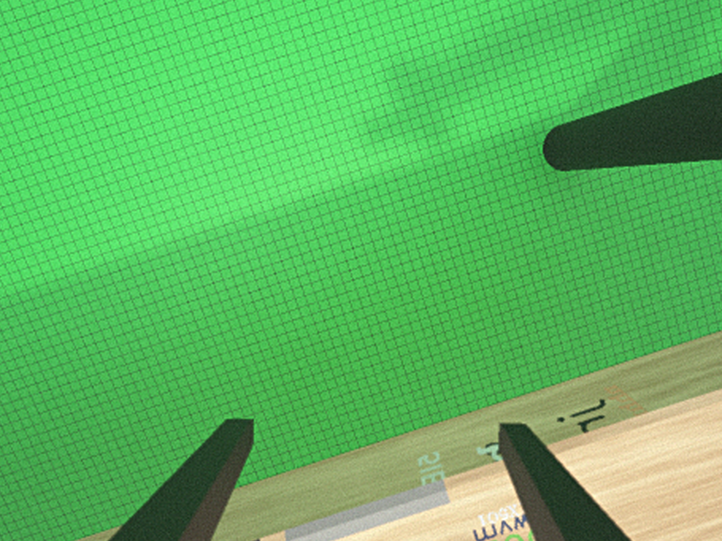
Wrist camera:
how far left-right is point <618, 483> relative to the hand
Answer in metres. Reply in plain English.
To be in line with point <618, 483>, the fingertips should slide 0.071 metres to the right.
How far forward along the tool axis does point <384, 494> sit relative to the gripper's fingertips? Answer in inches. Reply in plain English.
Counting only the direction the gripper points, point <384, 494> is ahead of the jaw tips by 0.3 inches.
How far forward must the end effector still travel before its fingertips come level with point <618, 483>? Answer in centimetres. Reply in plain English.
Depth-wise, along the approach, point <618, 483> lies in front of the fingers by 0.5 centimetres.
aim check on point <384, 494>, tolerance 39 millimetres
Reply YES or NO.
YES
